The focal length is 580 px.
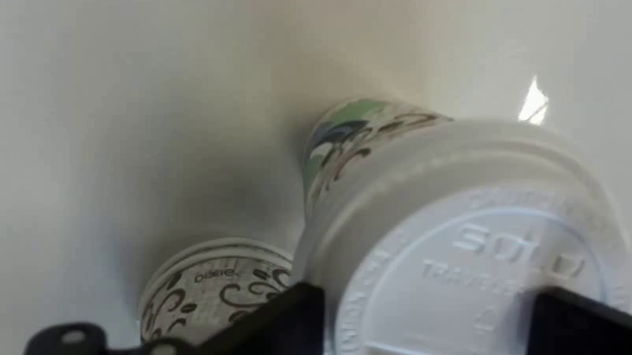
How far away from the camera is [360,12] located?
23.3cm

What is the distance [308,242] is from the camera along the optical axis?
14.1 cm

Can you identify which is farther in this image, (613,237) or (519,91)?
(519,91)

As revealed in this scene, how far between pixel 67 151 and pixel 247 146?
0.241 feet

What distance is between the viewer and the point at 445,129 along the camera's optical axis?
13.7 centimetres

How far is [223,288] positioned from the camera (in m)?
0.226

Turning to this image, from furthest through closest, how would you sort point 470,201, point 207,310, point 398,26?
point 398,26, point 207,310, point 470,201

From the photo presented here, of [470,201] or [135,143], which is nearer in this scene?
[470,201]

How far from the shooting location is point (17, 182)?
0.237 metres

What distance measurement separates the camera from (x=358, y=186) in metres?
0.134

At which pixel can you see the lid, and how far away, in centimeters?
[438, 281], 13.0 centimeters

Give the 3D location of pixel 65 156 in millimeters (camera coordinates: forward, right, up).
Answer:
(236, -103, 9)

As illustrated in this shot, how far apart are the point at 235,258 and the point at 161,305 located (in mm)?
36

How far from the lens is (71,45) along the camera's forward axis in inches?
8.71

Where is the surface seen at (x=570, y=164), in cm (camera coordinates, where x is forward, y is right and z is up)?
(13.4, 5.8, 0.3)

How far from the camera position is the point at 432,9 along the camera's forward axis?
23.6cm

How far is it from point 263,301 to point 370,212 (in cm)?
10.8

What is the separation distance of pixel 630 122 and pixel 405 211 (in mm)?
191
